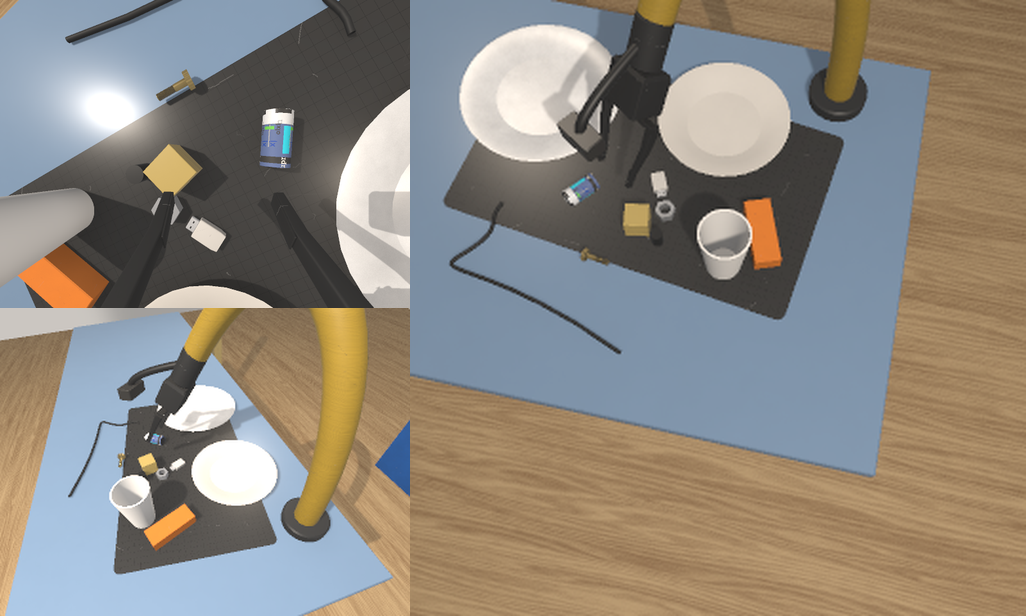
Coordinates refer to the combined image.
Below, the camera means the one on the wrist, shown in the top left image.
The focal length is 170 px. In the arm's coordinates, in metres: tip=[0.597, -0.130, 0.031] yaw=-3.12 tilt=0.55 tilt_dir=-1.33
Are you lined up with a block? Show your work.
Block: at (65, 279)
Where the gripper would land: (225, 176)
Offset right in the image ~ -0.161 m
Offset up in the image ~ -0.107 m
Image right, in the arm's axes = (cos(yaw), sin(yaw)) = (cos(-3.12), sin(-3.12)) = (-1.000, -0.022)
Image up, in the arm's axes = (-sin(yaw), cos(yaw)) = (0.022, -1.000)
Move = offset right * image right + offset up * image up = -0.161 * (-1.000, -0.022) + (-0.107) * (0.022, -1.000) = (0.159, 0.111) m
Target = tip + move = (0.597, -0.130) + (0.159, 0.111) = (0.756, -0.019) m
Distance to move = sqrt(0.159**2 + 0.111**2) = 0.194 m
Lined up (within 0.02 m)? 0.194 >= 0.02, so no
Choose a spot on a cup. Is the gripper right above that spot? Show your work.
Cup: at (39, 226)
Where the gripper would land: (225, 176)
Offset right in the image ~ -0.144 m
Offset up in the image ~ -0.034 m
Image right, in the arm's axes = (cos(yaw), sin(yaw)) = (cos(-3.12), sin(-3.12)) = (-1.000, -0.022)
Image up, in the arm's axes = (-sin(yaw), cos(yaw)) = (0.022, -1.000)
Move = offset right * image right + offset up * image up = -0.144 * (-1.000, -0.022) + (-0.034) * (0.022, -1.000) = (0.143, 0.037) m
Target = tip + move = (0.597, -0.130) + (0.143, 0.037) = (0.740, -0.093) m
Distance to move = sqrt(0.143**2 + 0.037**2) = 0.148 m
Lined up (within 0.02 m)? 0.148 >= 0.02, so no
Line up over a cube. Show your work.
Cube: at (172, 169)
Where the gripper would land: (225, 176)
Offset right in the image ~ -0.045 m
Offset up in the image ~ 0.010 m
Image right, in the arm's axes = (cos(yaw), sin(yaw)) = (cos(-3.12), sin(-3.12)) = (-1.000, -0.022)
Image up, in the arm's axes = (-sin(yaw), cos(yaw)) = (0.022, -1.000)
Move = offset right * image right + offset up * image up = -0.045 * (-1.000, -0.022) + 0.010 * (0.022, -1.000) = (0.045, -0.009) m
Target = tip + move = (0.597, -0.130) + (0.045, -0.009) = (0.642, -0.139) m
Distance to move = sqrt(0.045**2 + (-0.009)**2) = 0.046 m
Lined up before moving (within 0.02 m)? 0.046 >= 0.02, so no
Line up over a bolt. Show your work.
Bolt: at (177, 85)
Where the gripper would land: (225, 176)
Offset right in the image ~ -0.048 m
Offset up in the image ~ 0.089 m
Image right, in the arm's axes = (cos(yaw), sin(yaw)) = (cos(-3.12), sin(-3.12)) = (-1.000, -0.022)
Image up, in the arm's axes = (-sin(yaw), cos(yaw)) = (0.022, -1.000)
Move = offset right * image right + offset up * image up = -0.048 * (-1.000, -0.022) + 0.089 * (0.022, -1.000) = (0.050, -0.088) m
Target = tip + move = (0.597, -0.130) + (0.050, -0.088) = (0.647, -0.218) m
Distance to move = sqrt(0.050**2 + (-0.088)**2) = 0.101 m
Lined up before moving (within 0.02 m)? 0.101 >= 0.02, so no
